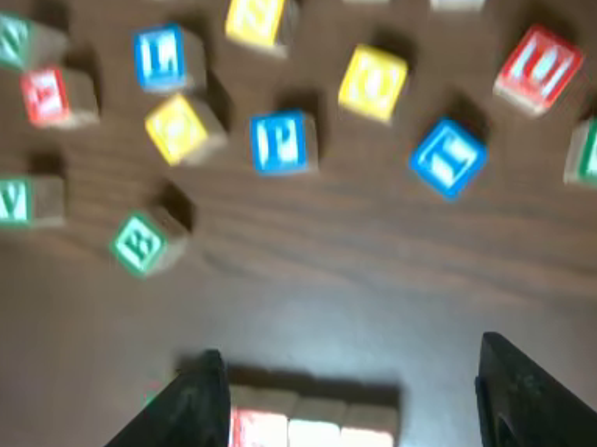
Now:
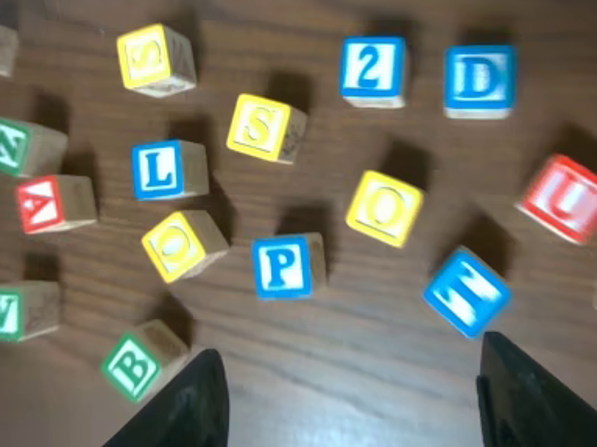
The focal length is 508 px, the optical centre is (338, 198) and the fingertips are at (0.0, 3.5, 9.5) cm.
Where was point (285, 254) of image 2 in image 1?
[281, 130]
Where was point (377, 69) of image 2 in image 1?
out of view
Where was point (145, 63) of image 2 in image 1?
out of view
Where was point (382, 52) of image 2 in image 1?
out of view
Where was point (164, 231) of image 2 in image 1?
[167, 112]
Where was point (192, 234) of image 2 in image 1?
[193, 116]
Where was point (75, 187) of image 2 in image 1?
[78, 82]
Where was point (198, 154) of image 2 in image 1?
[197, 48]
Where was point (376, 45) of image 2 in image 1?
out of view
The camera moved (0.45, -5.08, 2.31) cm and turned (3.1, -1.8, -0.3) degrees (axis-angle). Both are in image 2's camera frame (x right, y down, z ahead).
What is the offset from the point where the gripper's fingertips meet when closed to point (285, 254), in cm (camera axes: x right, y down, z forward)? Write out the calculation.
In image 1: (281, 130)
Lens distortion: small
Without the rotation = (281, 130) rotated by (-3.1, 1.8, 0.3) degrees = (298, 158)
Shift in y = 158 − 254 = -96 px
Pixels from centre = 158 − 198 = -40 px
Depth = (focal length × move down − pixels from centre × move ahead) ÷ shift = (508 × (-5.08) − (-40) × 2.31) ÷ (-96) = (-2580.64 − (-92.4)) ÷ (-96) = -2488.24 ÷ (-96) = 25.9 cm
Right of the camera = (x − centre x) × depth ÷ focal length = (285 − 338) × 25.9 ÷ 508 = -2.7 cm
Down from the camera = (y − centre y) × depth ÷ focal length = (254 − 198) × 25.9 ÷ 508 = 2.9 cm
Offset = (right, down, depth) − fingertips = (-2.7, 2.9, 25.9) − (0.0, 3.5, 9.5) = (-2.7, -0.6, 16.4) cm
Between the fingers? no
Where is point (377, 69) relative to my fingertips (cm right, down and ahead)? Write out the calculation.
In image 1: out of view, so can't triangulate
Depth ≈ 24.6 cm
Right of the camera = (x − centre x) × depth ÷ focal length = (377 − 338) × 24.6 ÷ 508 = 1.9 cm
Down from the camera = (y − centre y) × depth ÷ focal length = (69 − 198) × 24.6 ÷ 508 = -6.2 cm
Offset = (right, down, depth) − fingertips = (1.9, -6.2, 24.6) − (0.0, 3.5, 9.5) = (1.9, -9.7, 15.1) cm
Between the fingers? no
